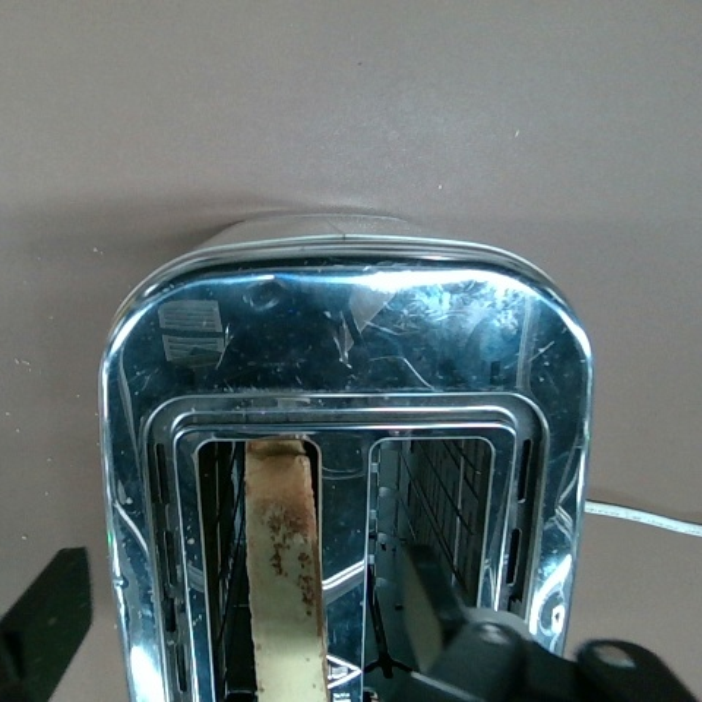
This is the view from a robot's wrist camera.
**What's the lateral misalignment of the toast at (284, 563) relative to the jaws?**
Right 11 mm

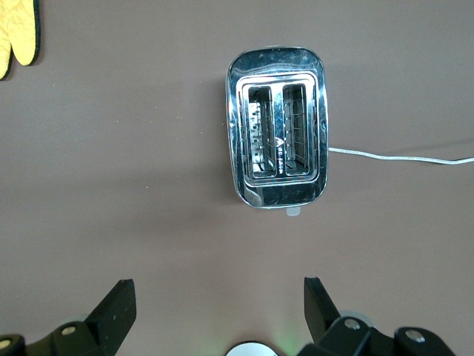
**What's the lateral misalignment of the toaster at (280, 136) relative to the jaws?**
Right 78 mm

